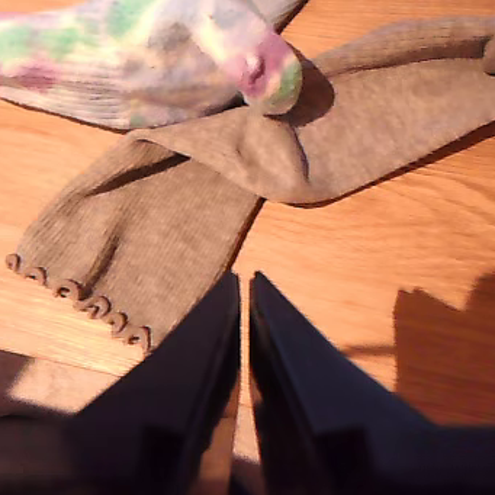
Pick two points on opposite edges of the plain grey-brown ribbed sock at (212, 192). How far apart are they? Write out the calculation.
Physical span ≈ 20.2 cm
Opposite edges: (57, 295), (479, 17)
Apparent span = √((479 - 57)² + (295 - 17)²) = 505 px
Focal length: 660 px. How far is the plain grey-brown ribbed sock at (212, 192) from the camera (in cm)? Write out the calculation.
Depth = focal length · physical span / apparent span = 660 · 20.2 / 505 = 26.4 cm
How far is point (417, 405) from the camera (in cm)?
24.7
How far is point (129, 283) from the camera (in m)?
0.270
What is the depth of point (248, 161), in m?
0.259
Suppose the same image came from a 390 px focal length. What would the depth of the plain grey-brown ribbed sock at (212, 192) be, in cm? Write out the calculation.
Depth = focal length · physical span / apparent span = 390 · 20.2 / 505 = 15.6 cm
